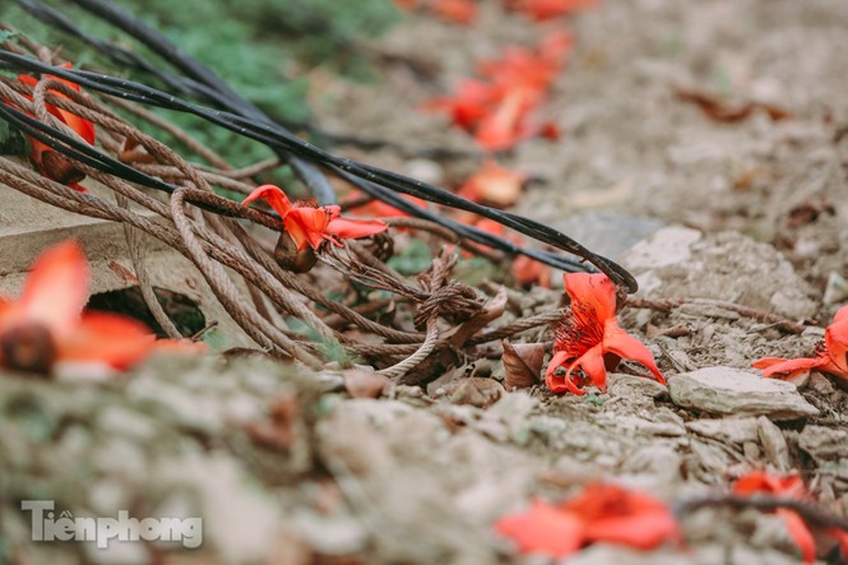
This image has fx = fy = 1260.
Question: How far does the camera sit from the small rock fragment at <738, 393> in mm? No need to be exact. Don't use digits.
Answer: nine hundred fourteen millimetres

Question: Quick one: how much further out is the dry brown leaf at <729, 110> than the orange flower on rock at <591, 522> in mm? No need to be exact. Don't use digits.
Answer: nine hundred thirty-seven millimetres

Question: please estimate depth for the gray stone at <719, 271>
I need it in mm. No need to be exact. Don't use digits.
Answer: one thousand one hundred forty-five millimetres

Question: The spot at <94, 412>: less than 1000 millimetres from camera?
Answer: yes

Question: From the camera, how far is the spot at <161, 482> in mm? No need to be exact. Don't use digits.
Answer: six hundred seventy-three millimetres

Question: Compare the spot at <272, 455> with the spot at <737, 10>: which one is closer to the camera?
Answer: the spot at <272, 455>

Question: What's the as-the-crow-flies distance from the spot at <161, 482> to the dry brown leaf at <729, 110> in mm? No need to be exact. Don't use digits.
Answer: one thousand one hundred sixty-one millimetres

Question: Estimate the real-world distance between the gray stone at <719, 271> and the orange flower on rock at <591, 522>. I need it in mm. No need to be exact. Don't use digits.
Answer: four hundred ninety millimetres

